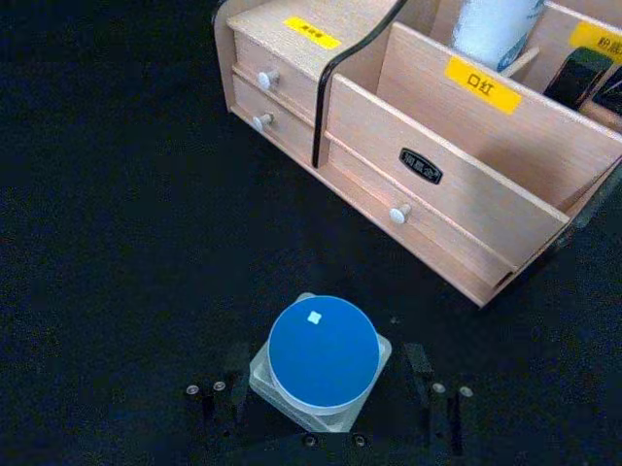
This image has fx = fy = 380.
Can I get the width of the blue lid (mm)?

From the image, the width of the blue lid is estimated at 51mm.

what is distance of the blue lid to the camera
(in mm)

The depth of the blue lid is 180mm.

